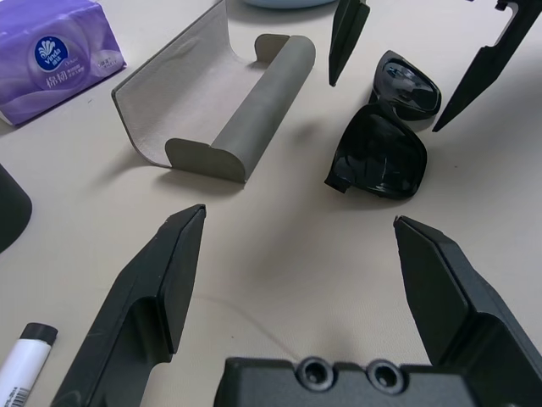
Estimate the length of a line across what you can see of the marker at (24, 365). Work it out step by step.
Physical size ≈ 1.4 cm
Endpoints: (7, 357), (38, 372)
Size in the image = √((38 - 7)² + (372 - 357)²) = 34 px
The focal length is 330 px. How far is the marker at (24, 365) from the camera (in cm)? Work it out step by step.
Distance = focal length × physical size / size in the image = 330 × 1.4 / 34 = 13.6 cm
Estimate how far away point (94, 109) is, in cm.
29.2
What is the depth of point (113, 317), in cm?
7.3
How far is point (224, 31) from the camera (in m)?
0.301
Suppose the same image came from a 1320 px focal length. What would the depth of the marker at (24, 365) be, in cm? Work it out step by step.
Distance = focal length × physical size / size in the image = 1320 × 1.4 / 34 = 54.4 cm
